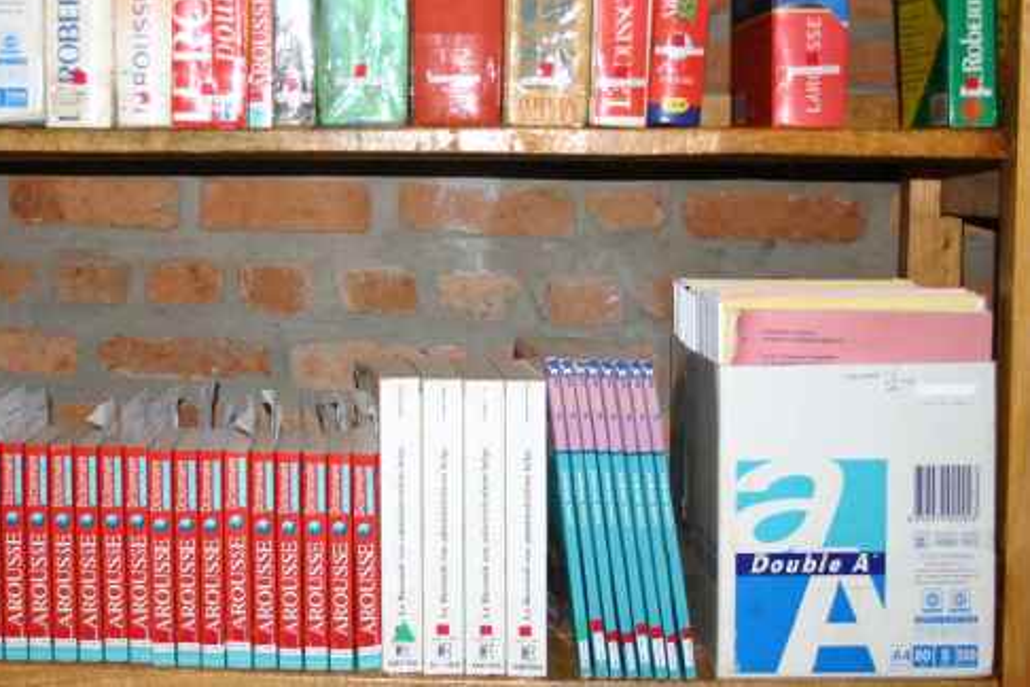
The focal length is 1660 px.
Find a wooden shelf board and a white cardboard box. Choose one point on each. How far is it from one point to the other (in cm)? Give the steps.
Wooden shelf board: at (401, 149), depth ≈ 135.4 cm
White cardboard box: at (842, 518), depth ≈ 137.3 cm
Offset across the image ≈ 47.6 cm
Depth offset = 137.3 - 135.4 = 1.9 cm
Straight-line distance = √(offset across the image² + depth offset²) = √(47.6² + 1.9²) = 47.6 cm
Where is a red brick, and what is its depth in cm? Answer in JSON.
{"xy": [774, 217], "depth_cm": 170.6}
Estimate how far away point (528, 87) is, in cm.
136.5
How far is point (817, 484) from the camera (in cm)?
137.1
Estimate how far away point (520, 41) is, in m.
1.36
